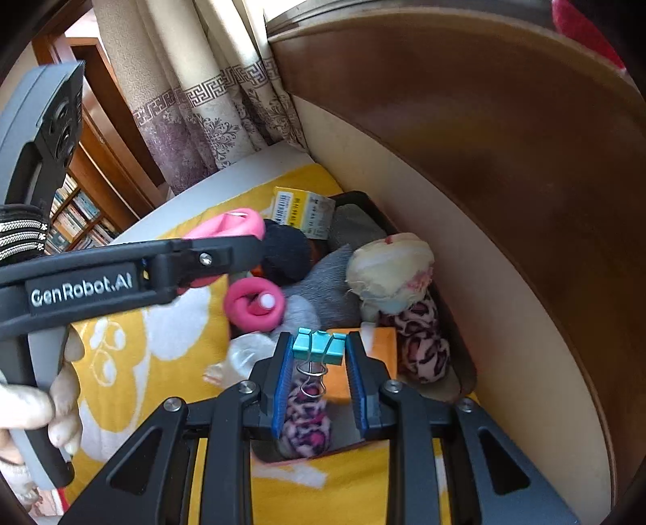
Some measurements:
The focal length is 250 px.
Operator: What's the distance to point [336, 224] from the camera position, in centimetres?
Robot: 24.8 cm
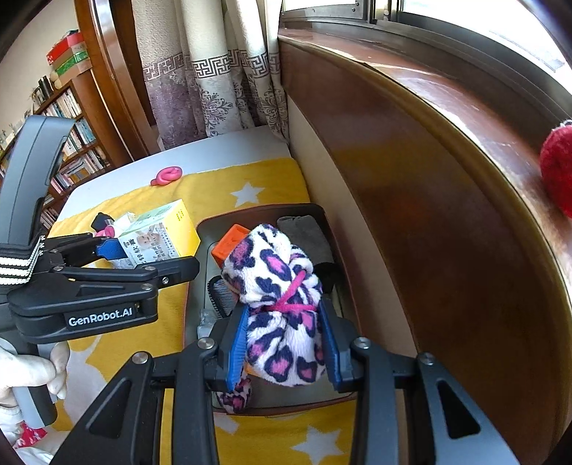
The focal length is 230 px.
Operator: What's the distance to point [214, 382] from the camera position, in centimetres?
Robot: 6.2 cm
